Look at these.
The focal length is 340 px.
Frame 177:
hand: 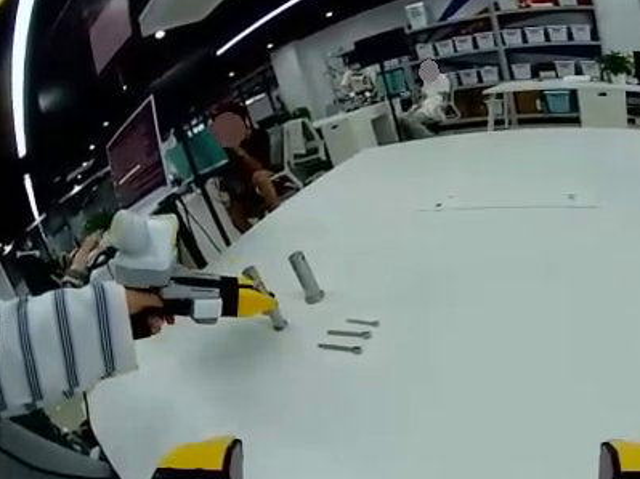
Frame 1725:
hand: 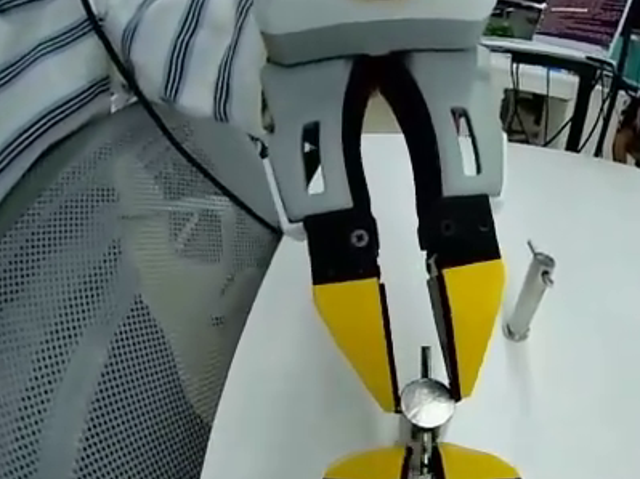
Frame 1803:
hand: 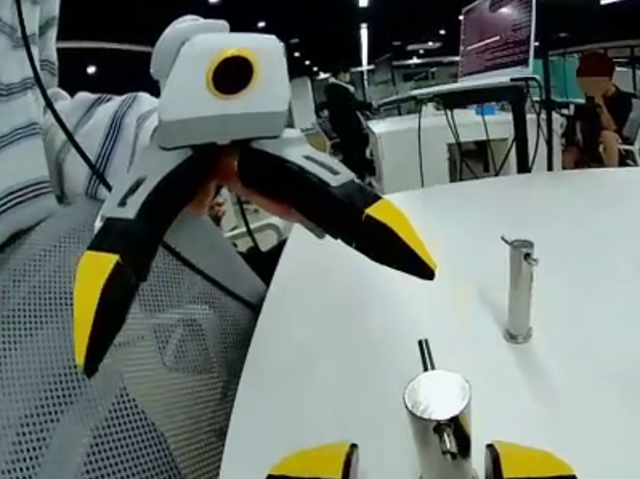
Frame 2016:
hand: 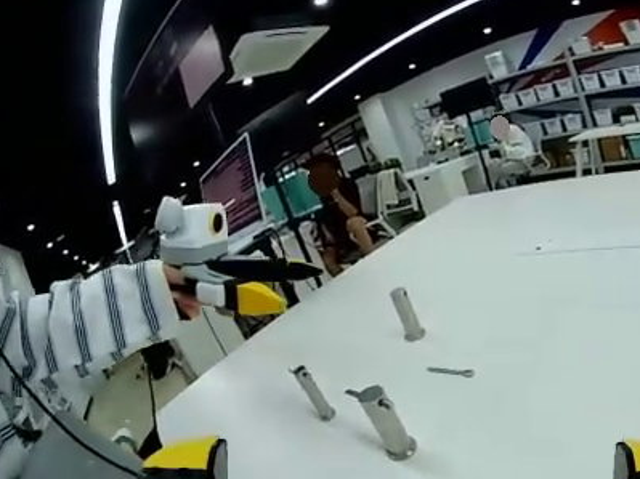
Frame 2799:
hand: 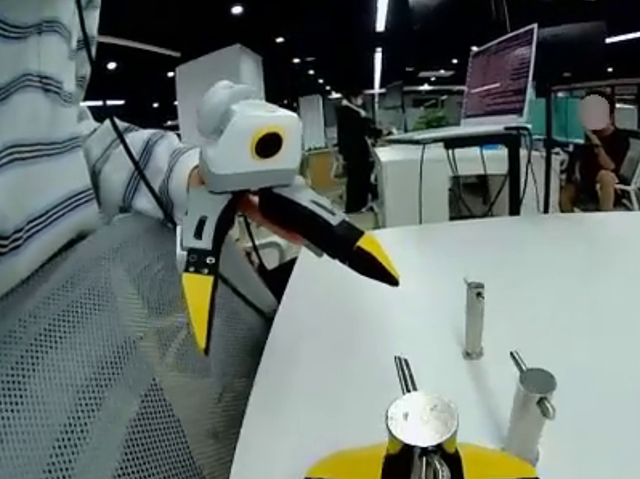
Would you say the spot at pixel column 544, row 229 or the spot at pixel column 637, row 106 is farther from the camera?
spot at pixel column 637, row 106

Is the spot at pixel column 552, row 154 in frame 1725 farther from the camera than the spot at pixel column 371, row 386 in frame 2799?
Yes.

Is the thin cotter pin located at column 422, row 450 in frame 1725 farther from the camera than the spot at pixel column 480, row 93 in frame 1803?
No.

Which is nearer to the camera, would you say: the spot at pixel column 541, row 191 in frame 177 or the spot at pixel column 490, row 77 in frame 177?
spot at pixel column 541, row 191 in frame 177

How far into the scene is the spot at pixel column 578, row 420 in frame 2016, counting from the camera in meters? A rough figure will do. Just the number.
0.16

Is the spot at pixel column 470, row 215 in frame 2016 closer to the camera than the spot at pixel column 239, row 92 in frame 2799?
No.

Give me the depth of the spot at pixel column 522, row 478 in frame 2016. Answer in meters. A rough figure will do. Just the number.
0.15

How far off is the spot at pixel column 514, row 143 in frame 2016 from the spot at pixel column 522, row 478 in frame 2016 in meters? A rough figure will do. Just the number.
4.29

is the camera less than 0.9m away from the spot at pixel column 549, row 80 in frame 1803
No.

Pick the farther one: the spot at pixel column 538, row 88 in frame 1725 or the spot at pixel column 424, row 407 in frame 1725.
spot at pixel column 538, row 88 in frame 1725

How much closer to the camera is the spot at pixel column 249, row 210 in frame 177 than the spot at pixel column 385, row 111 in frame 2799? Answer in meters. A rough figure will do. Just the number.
2.60

